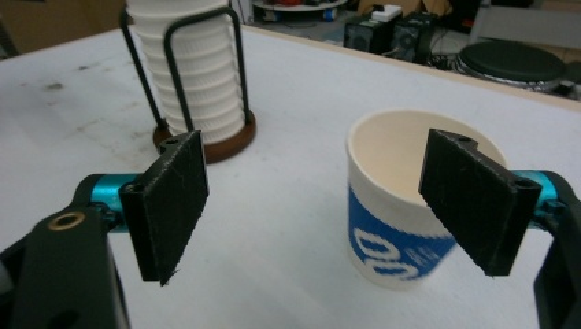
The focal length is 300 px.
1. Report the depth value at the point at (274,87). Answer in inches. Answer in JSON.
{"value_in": 15.8}
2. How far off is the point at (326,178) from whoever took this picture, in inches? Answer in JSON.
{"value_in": 10.4}
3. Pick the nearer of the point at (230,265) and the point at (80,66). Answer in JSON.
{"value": "point at (230,265)"}
